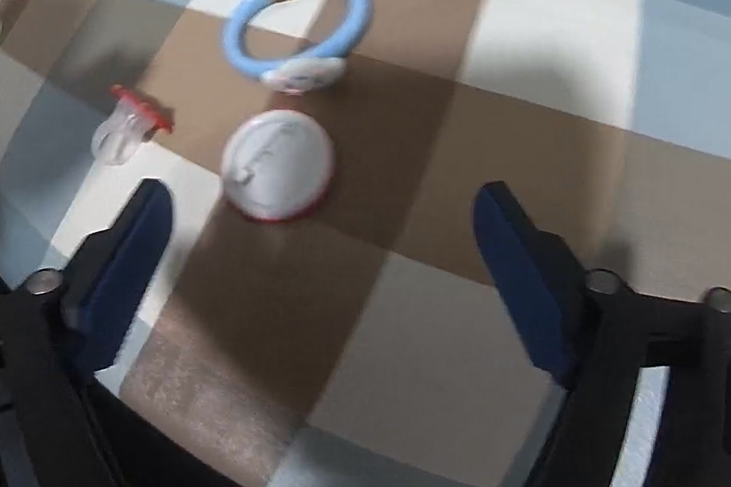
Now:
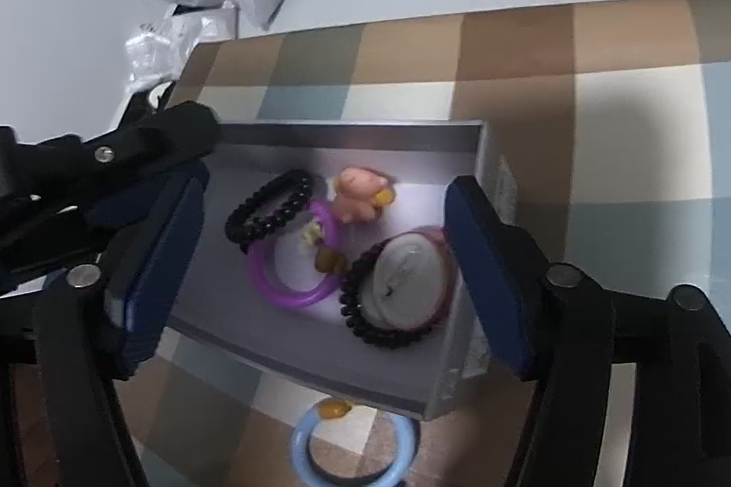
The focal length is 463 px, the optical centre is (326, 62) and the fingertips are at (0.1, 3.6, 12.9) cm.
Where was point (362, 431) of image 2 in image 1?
[308, 16]
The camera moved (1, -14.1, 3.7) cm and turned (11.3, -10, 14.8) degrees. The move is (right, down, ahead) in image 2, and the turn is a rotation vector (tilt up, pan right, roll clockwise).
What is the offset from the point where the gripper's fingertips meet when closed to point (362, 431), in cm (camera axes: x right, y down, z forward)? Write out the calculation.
Same point in image 1: (308, 16)
Lens distortion: too large to triangulate
Depth ≈ 14.8 cm
Right of the camera ≈ 1.5 cm
Down from the camera ≈ 15.6 cm
Offset = (right, down, depth) − fingertips = (1.5, 15.6, 14.8) − (0.1, 3.6, 12.9) = (1.4, 12.0, 1.9) cm
Between the fingers? no
